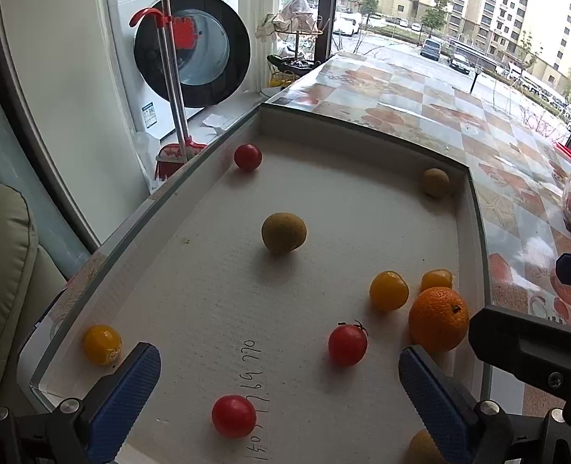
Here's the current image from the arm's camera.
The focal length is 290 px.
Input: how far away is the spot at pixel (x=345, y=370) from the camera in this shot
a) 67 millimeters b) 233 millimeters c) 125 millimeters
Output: c
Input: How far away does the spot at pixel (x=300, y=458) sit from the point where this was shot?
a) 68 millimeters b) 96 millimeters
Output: b
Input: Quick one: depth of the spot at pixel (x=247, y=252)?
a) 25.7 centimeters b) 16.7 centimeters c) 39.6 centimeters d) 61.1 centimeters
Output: b
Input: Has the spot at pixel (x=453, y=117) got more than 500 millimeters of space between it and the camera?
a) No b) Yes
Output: a
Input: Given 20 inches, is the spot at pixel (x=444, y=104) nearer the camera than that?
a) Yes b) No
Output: a
